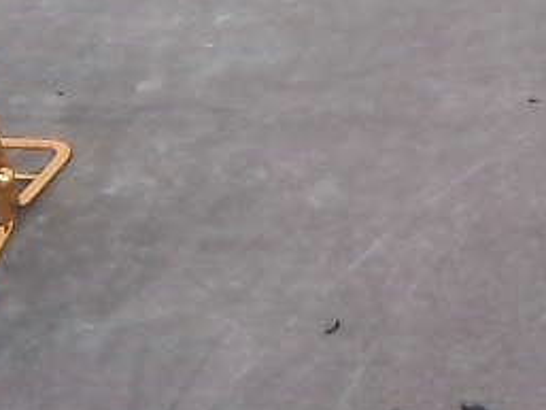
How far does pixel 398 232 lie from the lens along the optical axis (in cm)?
35.6

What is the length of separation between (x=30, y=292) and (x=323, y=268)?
0.100 m

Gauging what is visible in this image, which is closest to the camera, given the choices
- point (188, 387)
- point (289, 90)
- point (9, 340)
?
point (188, 387)

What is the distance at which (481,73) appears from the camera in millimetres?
461

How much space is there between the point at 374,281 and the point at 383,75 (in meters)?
0.163

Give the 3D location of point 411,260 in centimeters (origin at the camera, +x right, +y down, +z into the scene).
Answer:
(4.9, 2.0, 34.1)

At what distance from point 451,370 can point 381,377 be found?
2.2 cm

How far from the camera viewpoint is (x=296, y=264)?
0.346 meters

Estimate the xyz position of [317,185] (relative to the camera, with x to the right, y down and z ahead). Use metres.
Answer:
(0.018, -0.008, 0.389)

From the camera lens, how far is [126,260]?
360 mm

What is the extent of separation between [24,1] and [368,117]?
25.2cm

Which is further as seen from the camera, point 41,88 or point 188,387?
point 41,88

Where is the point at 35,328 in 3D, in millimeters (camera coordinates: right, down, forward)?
(-76, 40, 333)

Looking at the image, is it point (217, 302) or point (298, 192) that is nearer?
point (217, 302)

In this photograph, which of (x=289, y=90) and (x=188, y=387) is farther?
(x=289, y=90)

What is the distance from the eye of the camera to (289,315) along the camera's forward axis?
0.323m

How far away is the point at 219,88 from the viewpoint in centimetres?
47.1

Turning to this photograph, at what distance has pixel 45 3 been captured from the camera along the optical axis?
58.2cm

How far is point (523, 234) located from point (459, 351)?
6.8 cm

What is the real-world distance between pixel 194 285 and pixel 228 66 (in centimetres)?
17.8

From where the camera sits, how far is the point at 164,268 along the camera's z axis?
352 mm

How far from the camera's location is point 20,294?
0.349 m

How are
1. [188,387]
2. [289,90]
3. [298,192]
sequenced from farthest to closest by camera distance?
[289,90], [298,192], [188,387]
